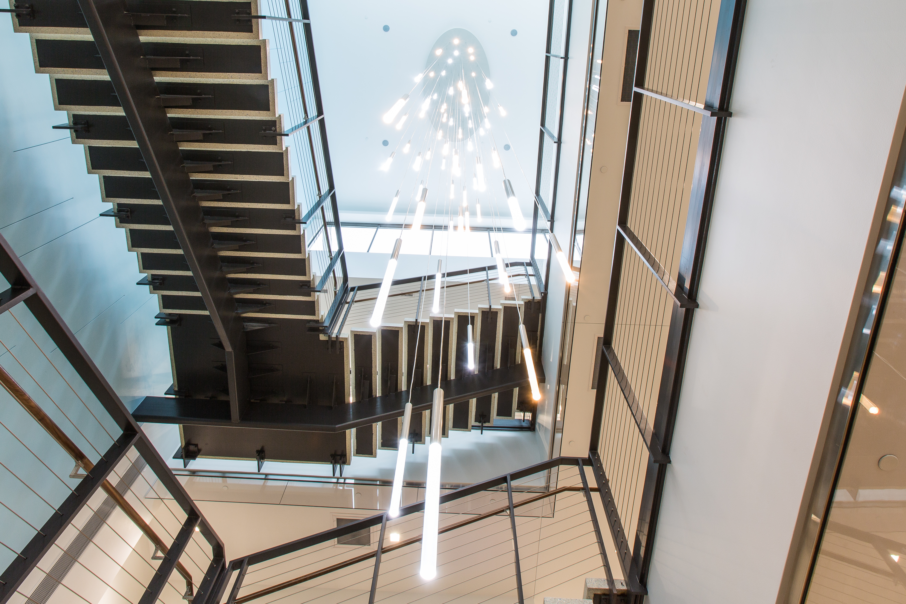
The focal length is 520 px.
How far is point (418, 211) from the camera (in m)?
2.95
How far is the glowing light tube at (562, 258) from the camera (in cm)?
260.9
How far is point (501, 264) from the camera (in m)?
3.03
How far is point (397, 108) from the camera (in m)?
3.49
